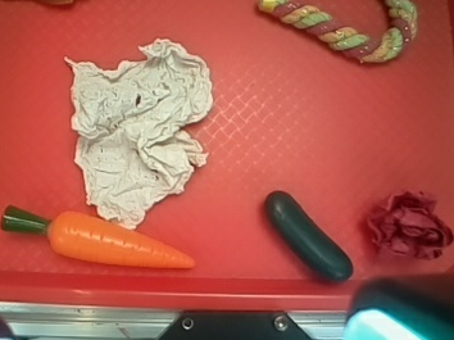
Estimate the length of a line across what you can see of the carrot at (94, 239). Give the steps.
Actual size ≈ 13.1 cm
Edges: (1, 218), (194, 263)
Apparent size = √((194 - 1)² + (263 - 218)²) = 198 px
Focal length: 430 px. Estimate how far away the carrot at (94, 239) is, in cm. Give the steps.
Depth = focal length × actual size / apparent size = 430 × 13.1 / 198 = 28.4 cm
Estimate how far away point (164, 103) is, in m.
0.278
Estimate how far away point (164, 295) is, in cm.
27.5
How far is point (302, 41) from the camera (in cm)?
30.0
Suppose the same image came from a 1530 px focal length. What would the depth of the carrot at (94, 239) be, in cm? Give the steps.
Depth = focal length × actual size / apparent size = 1530 × 13.1 / 198 = 101.2 cm
